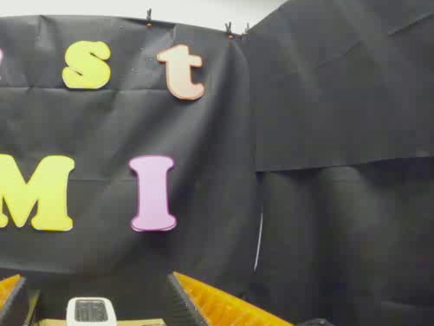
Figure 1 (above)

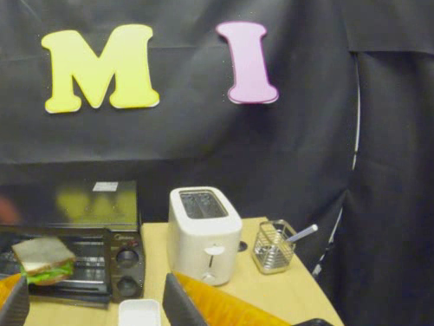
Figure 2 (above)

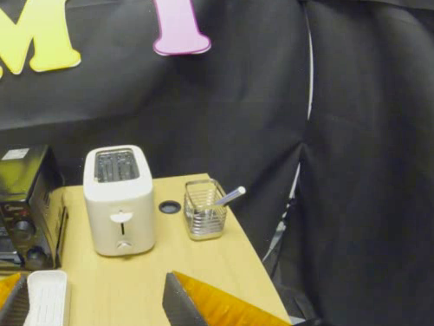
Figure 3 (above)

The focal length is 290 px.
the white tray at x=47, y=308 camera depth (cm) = 32
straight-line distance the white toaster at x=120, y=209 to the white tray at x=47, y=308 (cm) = 23
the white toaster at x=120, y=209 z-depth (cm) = 45
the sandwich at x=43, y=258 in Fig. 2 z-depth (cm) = 44
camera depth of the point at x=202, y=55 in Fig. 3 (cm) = 79
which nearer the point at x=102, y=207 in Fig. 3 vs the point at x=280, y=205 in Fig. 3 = point at x=102, y=207 in Fig. 3
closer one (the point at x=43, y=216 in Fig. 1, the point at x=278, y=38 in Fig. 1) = point at x=43, y=216 in Fig. 1
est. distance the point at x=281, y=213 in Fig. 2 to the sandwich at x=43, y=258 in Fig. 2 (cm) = 83
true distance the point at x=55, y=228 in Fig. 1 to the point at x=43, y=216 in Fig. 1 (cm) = 7
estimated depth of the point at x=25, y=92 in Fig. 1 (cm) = 85
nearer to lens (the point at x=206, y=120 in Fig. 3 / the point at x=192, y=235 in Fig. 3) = point at x=192, y=235 in Fig. 3
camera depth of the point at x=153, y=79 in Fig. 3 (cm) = 76
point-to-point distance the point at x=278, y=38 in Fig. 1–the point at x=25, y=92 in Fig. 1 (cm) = 104
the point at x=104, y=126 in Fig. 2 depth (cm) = 80
